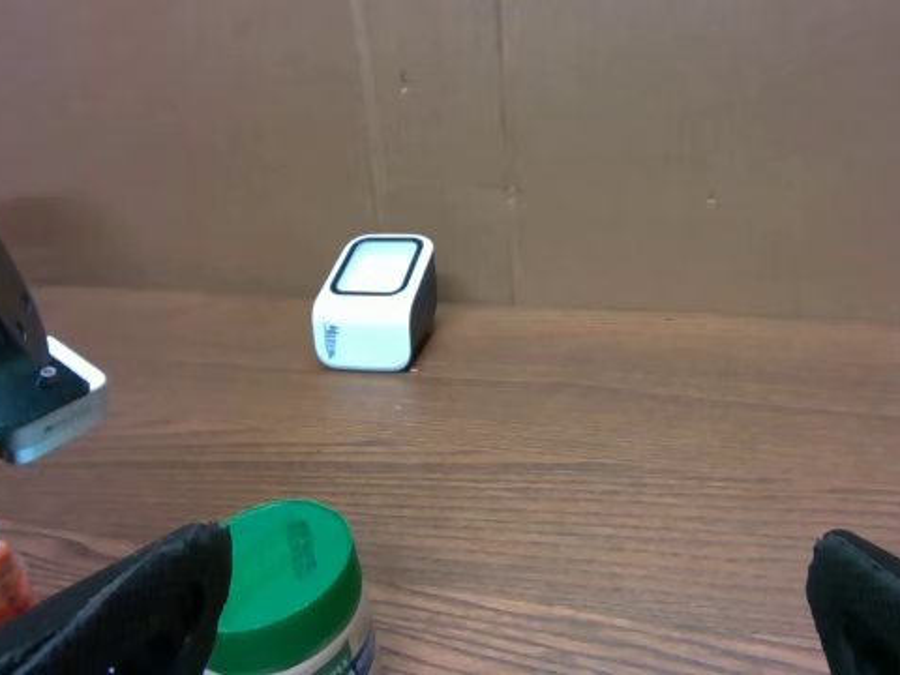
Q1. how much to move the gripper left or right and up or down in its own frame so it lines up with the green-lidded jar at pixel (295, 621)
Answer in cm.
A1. 8.0 left / 10.9 down

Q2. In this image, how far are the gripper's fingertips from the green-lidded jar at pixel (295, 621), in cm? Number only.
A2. 15.6

